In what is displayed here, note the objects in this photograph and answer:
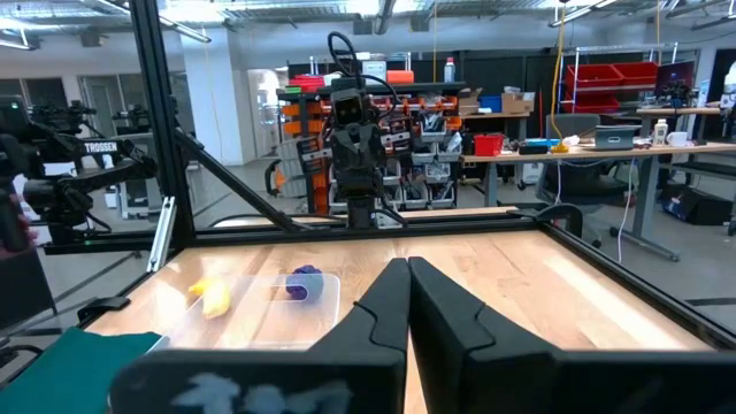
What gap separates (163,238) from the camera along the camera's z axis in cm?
67.1

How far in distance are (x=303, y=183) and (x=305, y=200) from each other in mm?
185

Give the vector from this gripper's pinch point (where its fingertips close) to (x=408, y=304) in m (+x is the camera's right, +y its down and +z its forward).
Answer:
(-0.003, 0.001, -0.034)

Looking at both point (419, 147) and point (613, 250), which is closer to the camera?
point (419, 147)

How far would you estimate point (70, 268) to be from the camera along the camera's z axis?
2.734 meters

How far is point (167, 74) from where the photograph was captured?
67.4 cm

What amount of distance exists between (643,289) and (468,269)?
0.226 metres

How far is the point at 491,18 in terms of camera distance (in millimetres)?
4357

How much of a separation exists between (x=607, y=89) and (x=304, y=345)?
441.0 centimetres

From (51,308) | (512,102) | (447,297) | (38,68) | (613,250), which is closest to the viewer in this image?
(447,297)

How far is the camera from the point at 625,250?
2.679 m

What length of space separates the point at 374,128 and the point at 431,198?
1.875 m

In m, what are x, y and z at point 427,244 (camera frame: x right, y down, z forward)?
(0.107, 0.066, 0.703)

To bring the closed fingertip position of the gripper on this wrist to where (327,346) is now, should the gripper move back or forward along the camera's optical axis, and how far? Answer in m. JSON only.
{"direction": "back", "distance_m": 0.053}

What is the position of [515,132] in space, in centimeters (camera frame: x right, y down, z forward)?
(142.7, -75.0, 365.8)

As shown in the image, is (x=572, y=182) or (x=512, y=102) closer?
(x=572, y=182)

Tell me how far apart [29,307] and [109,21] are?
372.5 centimetres

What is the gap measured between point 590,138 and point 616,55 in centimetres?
254.3

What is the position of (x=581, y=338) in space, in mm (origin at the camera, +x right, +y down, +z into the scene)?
(229, 140, 402)

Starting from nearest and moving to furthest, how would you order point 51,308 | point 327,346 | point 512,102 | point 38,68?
point 327,346, point 51,308, point 512,102, point 38,68

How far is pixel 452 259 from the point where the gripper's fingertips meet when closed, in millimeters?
542

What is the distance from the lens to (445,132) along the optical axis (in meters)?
2.255

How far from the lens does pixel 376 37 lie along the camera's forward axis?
457.4 centimetres

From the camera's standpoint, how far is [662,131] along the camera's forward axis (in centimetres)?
245.6

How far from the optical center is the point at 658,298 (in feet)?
1.484

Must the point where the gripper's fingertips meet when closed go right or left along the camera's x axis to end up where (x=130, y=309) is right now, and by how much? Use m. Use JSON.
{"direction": "left", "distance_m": 0.339}

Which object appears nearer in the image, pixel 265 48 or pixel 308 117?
pixel 308 117
